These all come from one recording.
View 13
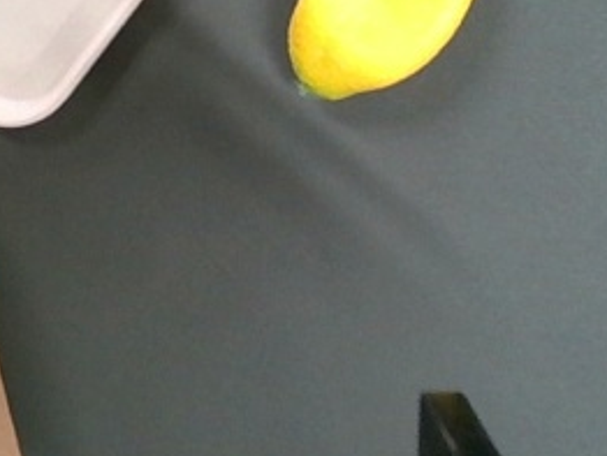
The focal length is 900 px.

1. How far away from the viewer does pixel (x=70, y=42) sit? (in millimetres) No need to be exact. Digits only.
358
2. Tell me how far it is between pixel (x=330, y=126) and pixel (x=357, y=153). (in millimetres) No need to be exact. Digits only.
16
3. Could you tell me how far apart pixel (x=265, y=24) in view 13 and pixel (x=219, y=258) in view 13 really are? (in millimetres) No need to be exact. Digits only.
101
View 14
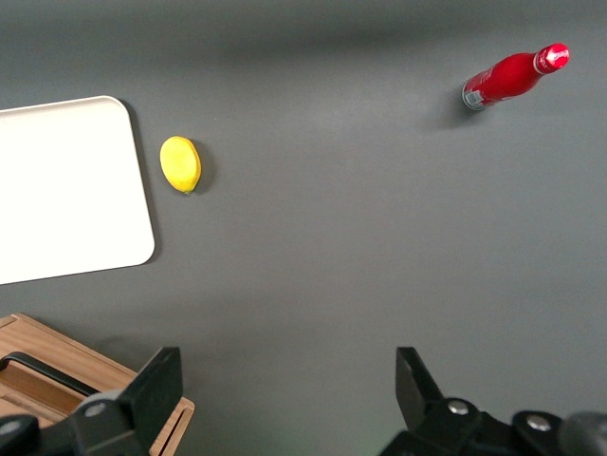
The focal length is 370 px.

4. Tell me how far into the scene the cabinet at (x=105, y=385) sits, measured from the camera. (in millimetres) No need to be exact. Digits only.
574
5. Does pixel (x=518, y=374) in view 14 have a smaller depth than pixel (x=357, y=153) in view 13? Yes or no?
No
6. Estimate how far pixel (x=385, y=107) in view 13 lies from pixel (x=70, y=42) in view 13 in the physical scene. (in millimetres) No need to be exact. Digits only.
132
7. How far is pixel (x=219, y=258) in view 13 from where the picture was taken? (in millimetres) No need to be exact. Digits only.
382
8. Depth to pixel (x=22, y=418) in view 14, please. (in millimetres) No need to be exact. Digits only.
96
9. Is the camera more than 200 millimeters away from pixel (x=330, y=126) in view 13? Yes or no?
Yes
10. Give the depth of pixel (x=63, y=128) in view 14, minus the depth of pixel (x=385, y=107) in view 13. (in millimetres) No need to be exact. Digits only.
216
